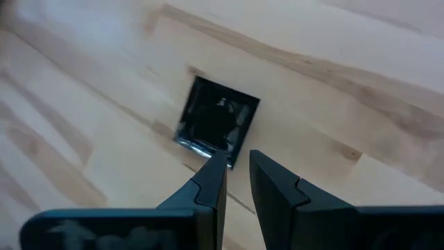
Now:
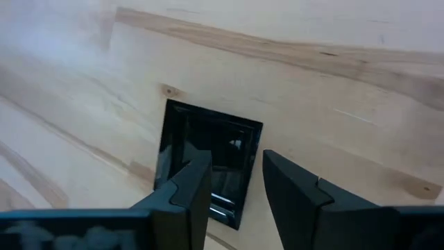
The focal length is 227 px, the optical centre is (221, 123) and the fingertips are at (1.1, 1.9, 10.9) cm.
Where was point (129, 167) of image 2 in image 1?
[152, 125]
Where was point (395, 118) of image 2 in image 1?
[343, 108]
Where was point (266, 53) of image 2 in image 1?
[268, 56]
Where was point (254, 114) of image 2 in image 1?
[255, 92]
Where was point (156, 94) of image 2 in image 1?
[184, 72]
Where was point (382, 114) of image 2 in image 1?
[335, 105]
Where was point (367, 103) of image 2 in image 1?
[327, 97]
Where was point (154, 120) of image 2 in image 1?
[179, 91]
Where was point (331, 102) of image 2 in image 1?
[306, 94]
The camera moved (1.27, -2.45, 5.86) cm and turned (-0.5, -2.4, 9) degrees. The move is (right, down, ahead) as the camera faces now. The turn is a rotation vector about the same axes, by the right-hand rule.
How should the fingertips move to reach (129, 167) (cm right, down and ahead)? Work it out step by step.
Same point in image 1: (152, 125)
Lens distortion: small
Without the rotation = (152, 125) rotated by (0.5, 2.4, -9) degrees = (163, 133)
Disparity in x = 163 − 129 = 34 px
Pixels from centre = 163 − 221 = -58 px
Depth = (focal length × move right − pixels from centre × move ahead) ÷ disparity = (227 × 1.27 − (-58) × 5.86) ÷ 34 = (288.29 − (-339.88)) ÷ 34 = 628.17 ÷ 34 = 18.5 cm
Right of the camera = (x − centre x) × depth ÷ focal length = (129 − 221) × 18.5 ÷ 227 = -7.5 cm
Down from the camera = (y − centre y) × depth ÷ focal length = (167 − 123) × 18.5 ÷ 227 = 3.6 cm
From the fingertips = (right, down, depth) − fingertips = (-7.5, 3.6, 18.5) − (1.1, 1.9, 10.9) = (-8.6, 1.7, 7.6) cm
Would closing now pinch that exact spot? no
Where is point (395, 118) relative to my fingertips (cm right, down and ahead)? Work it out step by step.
Same point in image 1: (343, 108)
Lens distortion: small
Without the rotation = (343, 108) rotated by (0.5, 2.4, -9) degrees = (351, 86)
Disparity in x = 351 − 395 = -44 px
Pixels from centre = 351 − 221 = 130 px
Depth = (focal length × move right − pixels from centre × move ahead) ÷ disparity = (227 × 1.27 − 130 × 5.86) ÷ (-44) = (288.29 − 761.8) ÷ (-44) = -473.51 ÷ (-44) = 10.8 cm
Right of the camera = (x − centre x) × depth ÷ focal length = (395 − 221) × 10.8 ÷ 227 = 8.3 cm
Down from the camera = (y − centre y) × depth ÷ focal length = (118 − 123) × 10.8 ÷ 227 = -0.2 cm
From the fingertips = (right, down, depth) − fingertips = (8.3, -0.2, 10.8) − (1.1, 1.9, 10.9) = (7.2, -2.1, -0.1) cm
Would closing now pinch that exact spot? no
